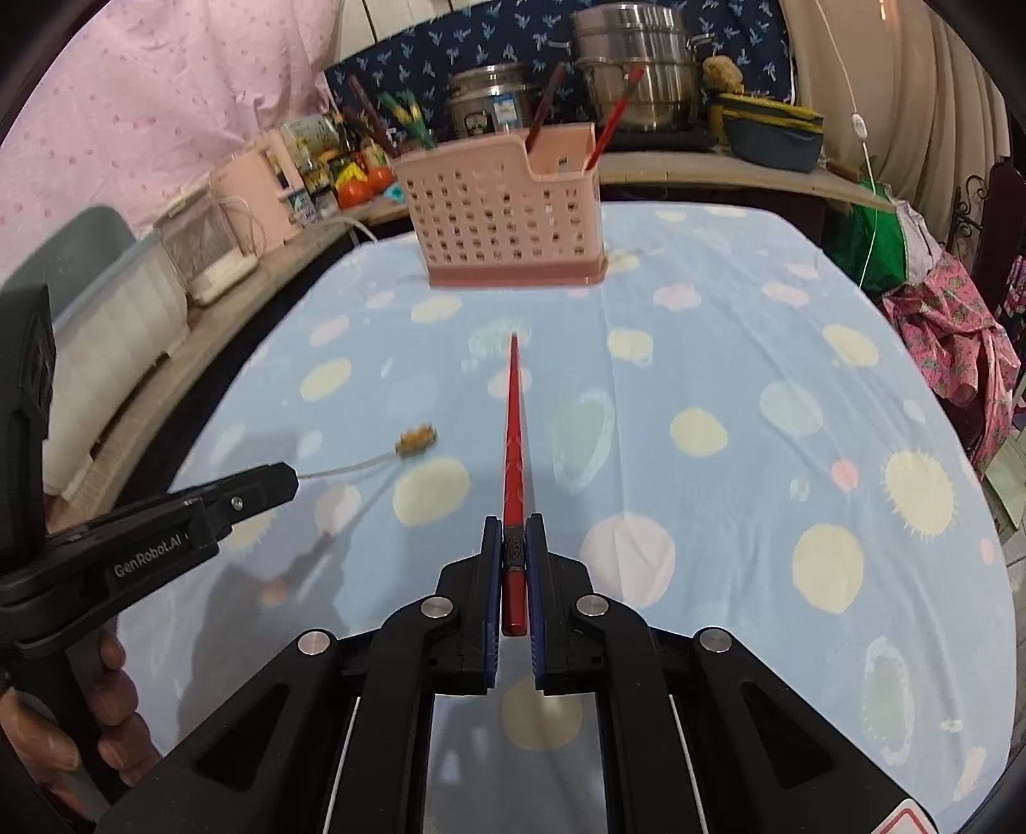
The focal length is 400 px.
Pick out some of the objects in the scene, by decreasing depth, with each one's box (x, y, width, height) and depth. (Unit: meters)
1. red tomato: [367, 166, 28, 27], 0.825 m
2. red tomato: [337, 179, 37, 29], 0.765 m
3. silver rice cooker: [447, 64, 93, 75], 0.687 m
4. pink plastic basket: [394, 123, 213, 163], 0.317 m

